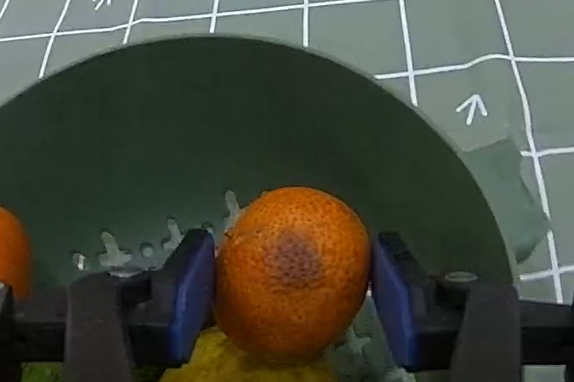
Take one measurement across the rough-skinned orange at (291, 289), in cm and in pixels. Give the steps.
Physical span ≈ 3.9 cm
Edge pixels: (289, 362), (294, 187)
Span in the image = √((294 - 289)² + (362 - 187)²) = 175 px
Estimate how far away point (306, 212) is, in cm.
13.7
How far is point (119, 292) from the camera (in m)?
0.096
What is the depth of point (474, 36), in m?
0.288
